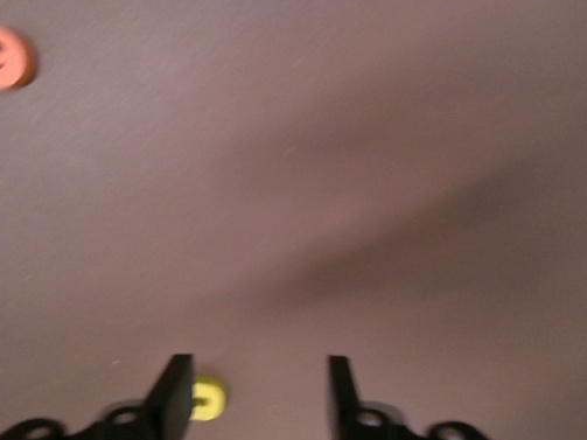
Prompt: Camera-to-spot at (137, 413) range? Answer in inches. No need to be exact.
Response: About 5 inches.

Prompt: If I drew a straight line from the spot at (266, 211) to the spot at (360, 427), how long would it be? Answer in inches. No need to be exact.
Response: About 5 inches.

Prompt: What's the camera's distance to the spot at (266, 211)? Answer in inches. No need to be exact.
Response: About 9 inches.

Prompt: The spot at (54, 404) closer than the spot at (360, 427)? Answer yes or no.
Response: No.

Prompt: Estimate depth: the spot at (388, 123). Answer in inches. No need to be exact.
Response: About 9 inches.

Prompt: Check whether the distance from the camera to the spot at (62, 306) is below 4.1 inches. Answer yes or no.
Response: No.

